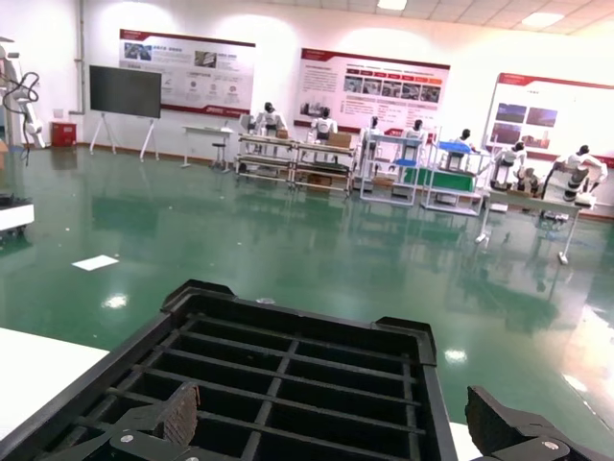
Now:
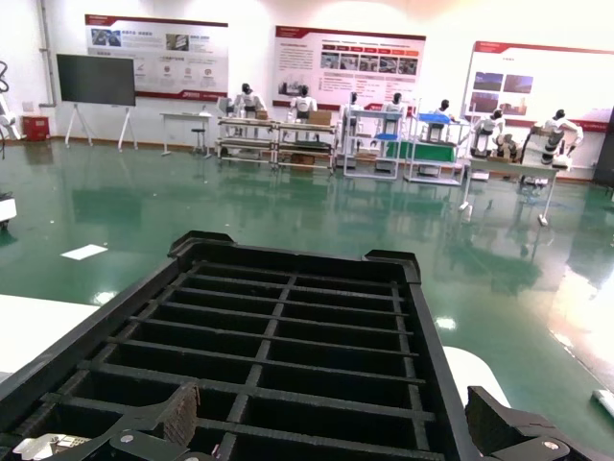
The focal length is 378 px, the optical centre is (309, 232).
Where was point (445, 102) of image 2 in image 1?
[466, 131]
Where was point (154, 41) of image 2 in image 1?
[183, 57]
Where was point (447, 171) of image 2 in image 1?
[465, 200]
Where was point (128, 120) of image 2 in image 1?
[151, 131]
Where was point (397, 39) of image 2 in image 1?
[421, 67]
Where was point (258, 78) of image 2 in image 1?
[281, 97]
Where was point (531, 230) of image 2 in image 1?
[548, 266]
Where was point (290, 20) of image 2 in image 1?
[316, 43]
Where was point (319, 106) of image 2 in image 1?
[340, 128]
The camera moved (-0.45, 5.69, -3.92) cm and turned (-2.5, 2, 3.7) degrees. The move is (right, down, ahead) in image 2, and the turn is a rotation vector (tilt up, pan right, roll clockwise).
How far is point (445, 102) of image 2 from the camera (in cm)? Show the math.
Same point in image 1: (466, 131)
Lens distortion: small
Without the rotation = (466, 131) rotated by (2.5, -2, -3.7) degrees = (445, 105)
Disparity in y = 105 - 102 = 3 px, too small to triangulate
Depth ≈ 562.3 cm
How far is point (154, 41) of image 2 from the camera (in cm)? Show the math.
Same point in image 1: (183, 57)
Lens distortion: small
Without the rotation = (183, 57) rotated by (2.5, -2, -3.7) degrees = (153, 43)
Disparity in y = 43 - 41 = 2 px, too small to triangulate
Depth ≈ 595.8 cm
